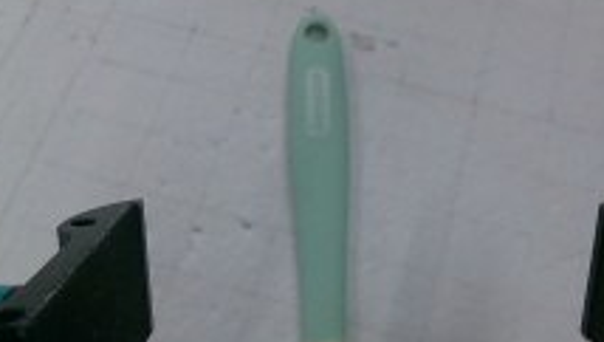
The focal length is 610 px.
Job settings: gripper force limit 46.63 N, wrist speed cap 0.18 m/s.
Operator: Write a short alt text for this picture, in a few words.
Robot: Pale green handle between dark gripper jaws
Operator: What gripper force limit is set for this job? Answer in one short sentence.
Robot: The gripper force limit is 46.63 N.
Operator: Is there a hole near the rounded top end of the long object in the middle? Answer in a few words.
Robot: Yes, there is one.
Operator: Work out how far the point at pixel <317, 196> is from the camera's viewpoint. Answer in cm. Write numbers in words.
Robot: Eighteen centimetres.
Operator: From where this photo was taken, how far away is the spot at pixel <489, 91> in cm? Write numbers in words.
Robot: Twenty centimetres.
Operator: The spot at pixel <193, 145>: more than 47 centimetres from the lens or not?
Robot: Nope.
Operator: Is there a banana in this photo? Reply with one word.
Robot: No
